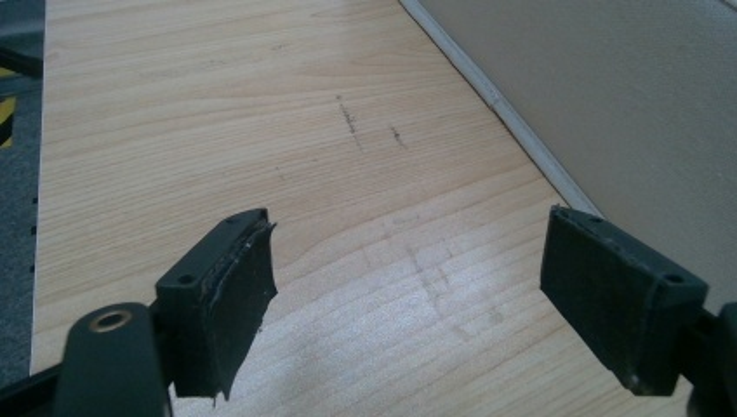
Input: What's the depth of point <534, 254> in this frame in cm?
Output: 16.6 centimeters
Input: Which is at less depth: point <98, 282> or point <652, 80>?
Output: Point <652, 80>
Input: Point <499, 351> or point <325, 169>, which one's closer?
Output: Point <499, 351>
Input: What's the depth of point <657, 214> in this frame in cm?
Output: 14.5 centimeters
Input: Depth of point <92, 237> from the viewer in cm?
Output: 16.1 centimeters
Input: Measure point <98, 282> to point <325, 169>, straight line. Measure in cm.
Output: 10.6 centimeters
